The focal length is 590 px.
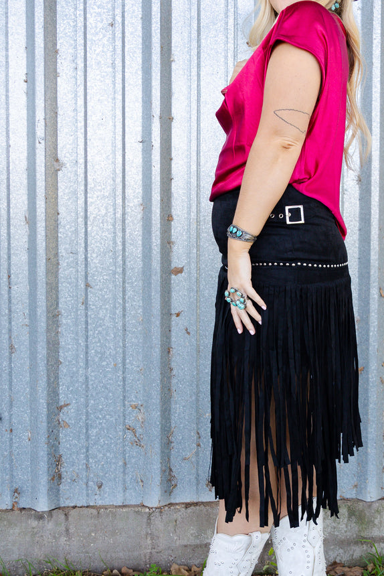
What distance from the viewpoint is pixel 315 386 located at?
169cm

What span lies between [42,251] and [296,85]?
1397 millimetres

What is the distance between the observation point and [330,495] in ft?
5.79

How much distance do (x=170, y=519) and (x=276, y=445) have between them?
1101 mm

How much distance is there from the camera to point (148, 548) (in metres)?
2.60

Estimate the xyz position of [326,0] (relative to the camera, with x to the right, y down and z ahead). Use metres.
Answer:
(0.39, -0.83, 1.63)

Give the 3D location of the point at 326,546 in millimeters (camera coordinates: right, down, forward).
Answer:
(579, 1102, 2579)

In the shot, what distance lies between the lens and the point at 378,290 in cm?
249

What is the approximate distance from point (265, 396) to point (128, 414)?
3.35 feet

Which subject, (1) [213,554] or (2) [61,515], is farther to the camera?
(2) [61,515]

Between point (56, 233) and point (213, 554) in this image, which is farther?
point (56, 233)

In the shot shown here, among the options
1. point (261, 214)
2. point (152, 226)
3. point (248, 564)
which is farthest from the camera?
point (152, 226)

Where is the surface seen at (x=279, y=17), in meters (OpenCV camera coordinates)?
(0.24, -0.74, 1.55)

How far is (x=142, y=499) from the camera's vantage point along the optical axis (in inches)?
103

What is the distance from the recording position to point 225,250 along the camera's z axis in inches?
71.0

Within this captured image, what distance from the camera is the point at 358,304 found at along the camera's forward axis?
249cm

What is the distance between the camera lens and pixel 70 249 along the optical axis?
2.51 meters

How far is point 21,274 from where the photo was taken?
2.53 m

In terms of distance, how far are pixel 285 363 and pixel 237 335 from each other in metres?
0.16

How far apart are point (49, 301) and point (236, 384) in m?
1.10

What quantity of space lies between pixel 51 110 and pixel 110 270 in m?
0.70

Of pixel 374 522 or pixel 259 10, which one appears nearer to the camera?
pixel 259 10

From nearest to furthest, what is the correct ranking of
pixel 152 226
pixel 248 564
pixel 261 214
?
pixel 261 214, pixel 248 564, pixel 152 226
